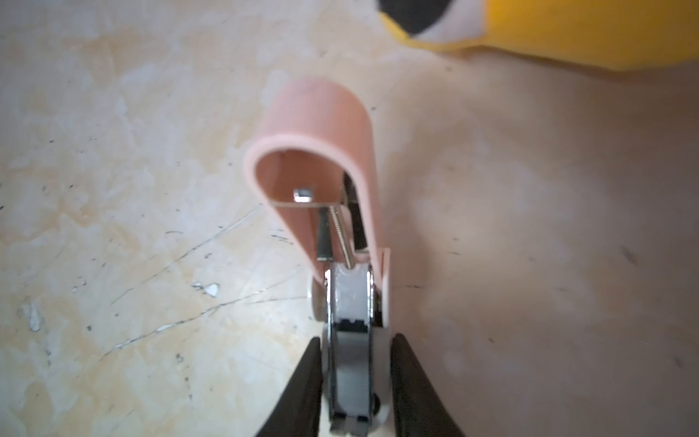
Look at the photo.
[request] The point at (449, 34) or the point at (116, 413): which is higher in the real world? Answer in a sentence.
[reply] The point at (449, 34) is higher.
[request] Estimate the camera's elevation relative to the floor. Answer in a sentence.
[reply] It's 10.4 centimetres up.
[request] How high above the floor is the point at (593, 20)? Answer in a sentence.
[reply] It's 3.9 centimetres up.
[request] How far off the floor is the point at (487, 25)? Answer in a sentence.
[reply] Its height is 3.3 centimetres.
